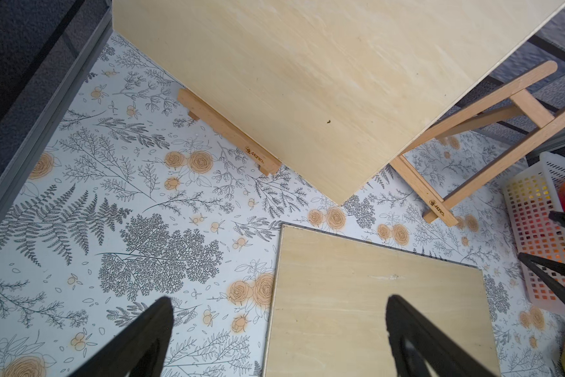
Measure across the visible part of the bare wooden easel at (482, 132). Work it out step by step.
Real size ≈ 12.3 cm
Opposite edges: (462, 109), (511, 165)
Size in the image = √((511 − 462)² + (165 − 109)²) = 74 px
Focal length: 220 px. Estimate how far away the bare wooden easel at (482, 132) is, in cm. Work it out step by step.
Distance from the camera = focal length × real size / size in the image = 220 × 12.3 / 74 = 36.6 cm
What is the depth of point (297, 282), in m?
0.349
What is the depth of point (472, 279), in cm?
44.8
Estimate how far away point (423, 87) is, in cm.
23.9
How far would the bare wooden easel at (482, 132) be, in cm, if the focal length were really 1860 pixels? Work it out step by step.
Distance from the camera = focal length × real size / size in the image = 1860 × 12.3 / 74 = 309.2 cm
